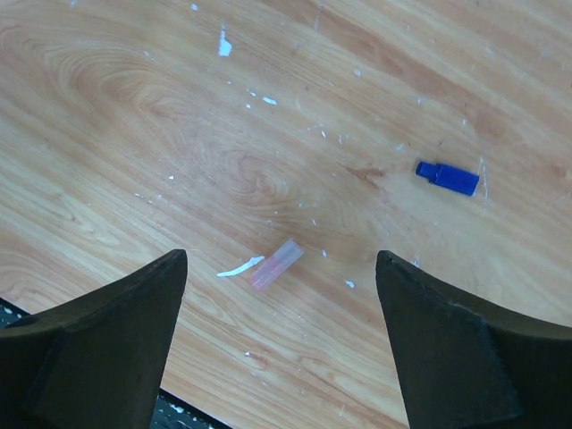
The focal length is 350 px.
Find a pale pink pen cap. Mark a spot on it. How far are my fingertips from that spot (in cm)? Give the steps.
Where the fingertips would meet: at (268, 258), depth ≈ 14.9 cm
Pale pink pen cap: at (289, 254), depth ≈ 22.4 cm
Forward = object depth − fingertip depth = 22.4 − 14.9 = 7.5 cm
Right of the fingertips ≈ 1.0 cm
Down from the fingertips ≈ 0.7 cm
Straight-line distance = √(forward² + right² + down²) = √(7.5² + 1.0² + 0.7²) = 7.6 cm
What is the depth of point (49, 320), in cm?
7.5
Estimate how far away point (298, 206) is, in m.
0.22
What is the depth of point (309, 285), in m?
0.23
